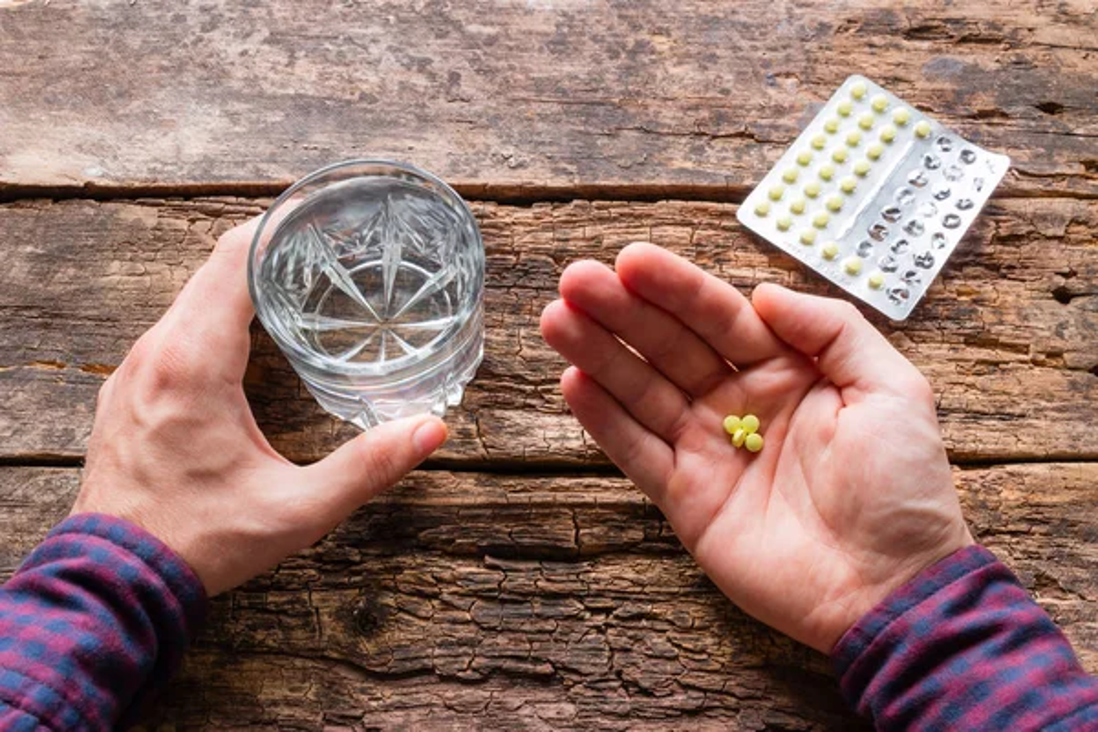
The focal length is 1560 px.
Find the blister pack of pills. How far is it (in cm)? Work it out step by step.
Pixel: (873, 196)
Endpoints: (738, 215), (1001, 178)
Span in the image = sqrt((1001 - 738)^2 + (215 - 178)^2) = 266 px
Physical span ≈ 10.2 cm
Distance = focal length * physical span / span in the image = 1560 * 10.2 / 266 = 59.8 cm
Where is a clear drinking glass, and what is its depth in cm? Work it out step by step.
Pixel: (372, 290)
Endpoints: (328, 167), (418, 412)
Span in the image = sqrt((418 - 328)^2 + (412 - 167)^2) = 261 px
Physical span ≈ 9.4 cm
Distance = focal length * physical span / span in the image = 1560 * 9.4 / 261 = 56.2 cm
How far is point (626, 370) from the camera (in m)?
0.541
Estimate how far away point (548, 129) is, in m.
0.611
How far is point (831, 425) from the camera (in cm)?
52.8
